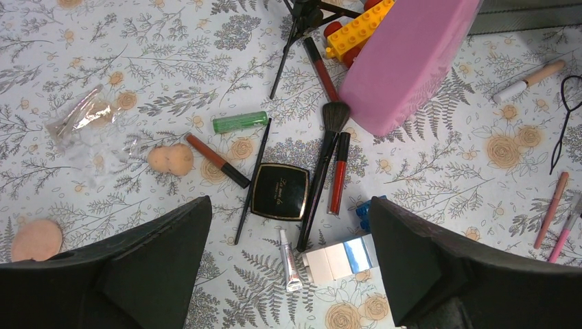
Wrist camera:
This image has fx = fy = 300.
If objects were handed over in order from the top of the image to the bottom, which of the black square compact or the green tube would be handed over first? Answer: the green tube
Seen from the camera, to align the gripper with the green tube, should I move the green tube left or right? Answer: right
